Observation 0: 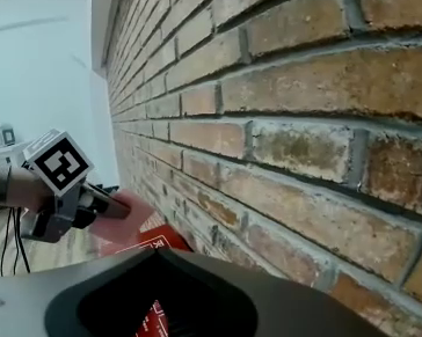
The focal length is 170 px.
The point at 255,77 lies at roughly 19 centimetres from the camera.
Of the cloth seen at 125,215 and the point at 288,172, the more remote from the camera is the cloth seen at 125,215.
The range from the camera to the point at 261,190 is 22 centimetres.
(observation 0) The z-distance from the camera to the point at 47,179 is 16 centimetres.
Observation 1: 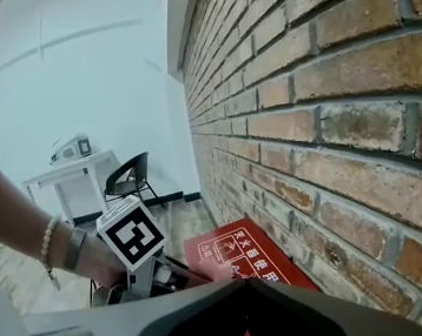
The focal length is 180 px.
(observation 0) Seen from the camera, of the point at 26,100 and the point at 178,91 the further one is the point at 26,100.
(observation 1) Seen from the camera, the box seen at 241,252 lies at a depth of 36 centimetres.
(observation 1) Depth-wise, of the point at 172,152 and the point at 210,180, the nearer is the point at 210,180.
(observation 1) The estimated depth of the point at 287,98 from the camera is 26 centimetres.
